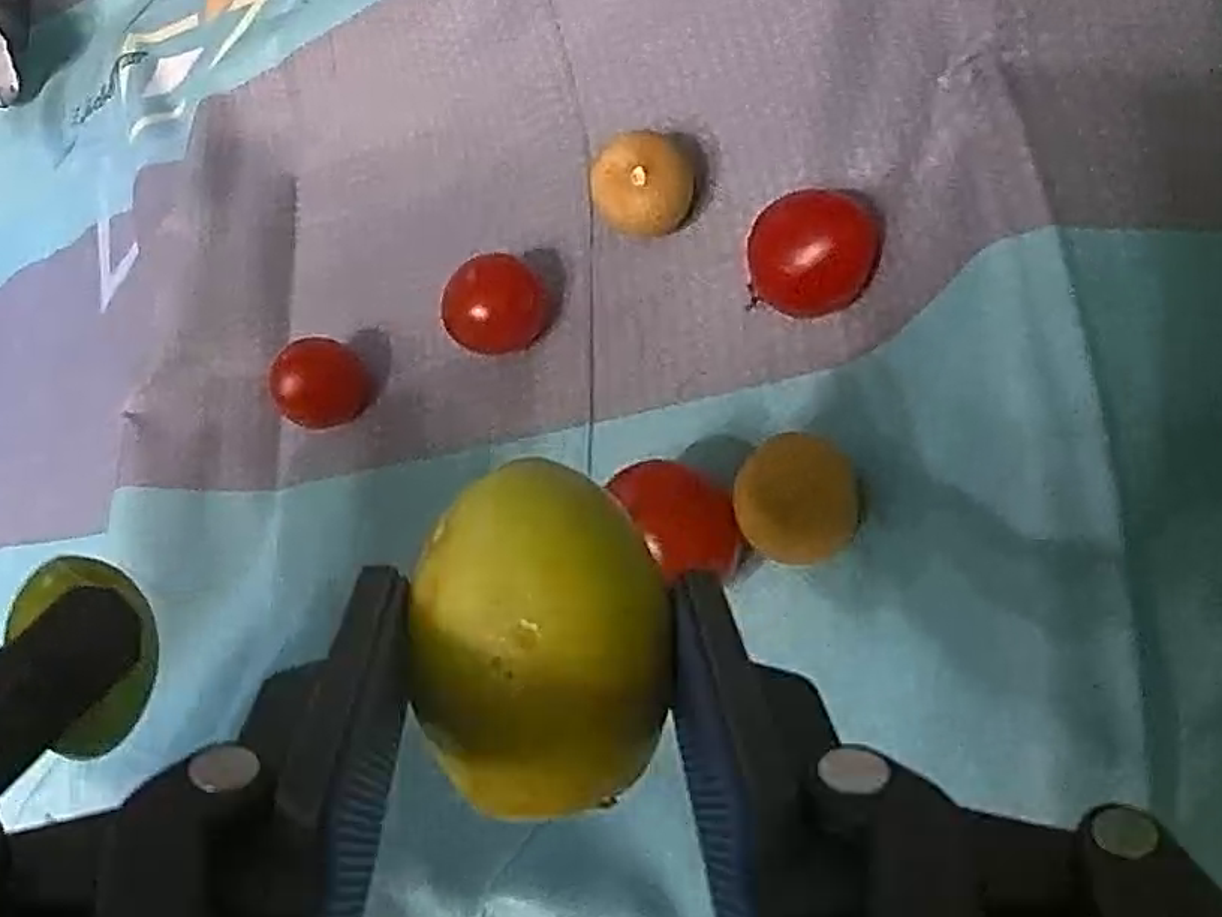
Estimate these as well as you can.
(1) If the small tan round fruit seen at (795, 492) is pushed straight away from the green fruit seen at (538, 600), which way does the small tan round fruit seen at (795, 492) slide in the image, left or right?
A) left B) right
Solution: B
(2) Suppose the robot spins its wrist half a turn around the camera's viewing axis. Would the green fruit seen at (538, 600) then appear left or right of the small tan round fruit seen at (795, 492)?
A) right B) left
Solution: A
